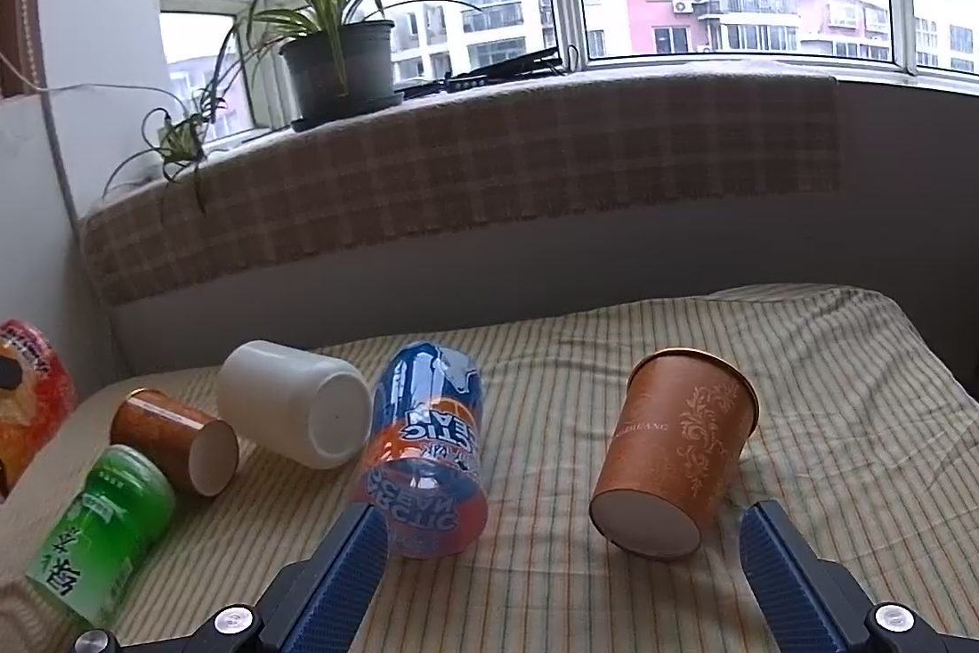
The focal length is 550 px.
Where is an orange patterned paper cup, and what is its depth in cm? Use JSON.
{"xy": [673, 451], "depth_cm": 22.1}
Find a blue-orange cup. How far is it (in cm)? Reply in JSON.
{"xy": [428, 451], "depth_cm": 23.0}
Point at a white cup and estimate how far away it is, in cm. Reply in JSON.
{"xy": [295, 402], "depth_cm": 28.5}
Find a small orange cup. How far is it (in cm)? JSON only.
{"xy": [170, 437], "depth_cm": 27.7}
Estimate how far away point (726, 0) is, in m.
1.043
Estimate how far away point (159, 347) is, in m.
0.567
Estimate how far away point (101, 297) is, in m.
0.527
